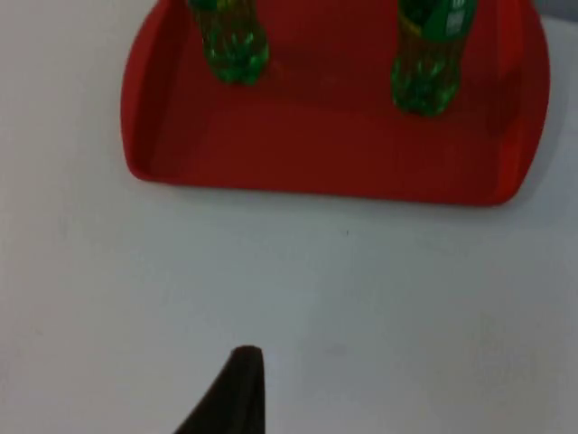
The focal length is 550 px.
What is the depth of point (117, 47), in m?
0.601
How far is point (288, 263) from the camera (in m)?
0.469
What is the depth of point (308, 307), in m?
0.450
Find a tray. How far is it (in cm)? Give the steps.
Pixel: (325, 136)
Edges: (121, 102), (547, 102)
Size in the image = 547 − 121 = 426 px
True size ≈ 38.2 cm
Distance = focal length × true size ÷ size in the image = 550 × 38.2 ÷ 426 = 49.3 cm
